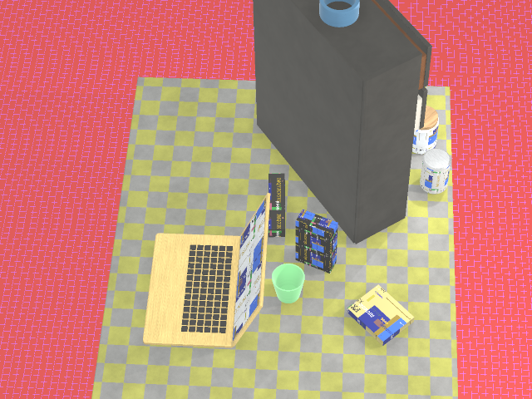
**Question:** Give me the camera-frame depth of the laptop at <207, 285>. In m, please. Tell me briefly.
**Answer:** 3.68 m or so.

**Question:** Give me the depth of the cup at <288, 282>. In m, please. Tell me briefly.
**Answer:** 3.68 m or so.

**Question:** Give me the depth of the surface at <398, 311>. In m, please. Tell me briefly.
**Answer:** 3.61 m or so.

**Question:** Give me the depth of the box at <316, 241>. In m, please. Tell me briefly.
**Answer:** 3.63 m or so.

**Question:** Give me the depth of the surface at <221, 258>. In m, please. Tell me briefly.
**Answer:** 3.73 m or so.

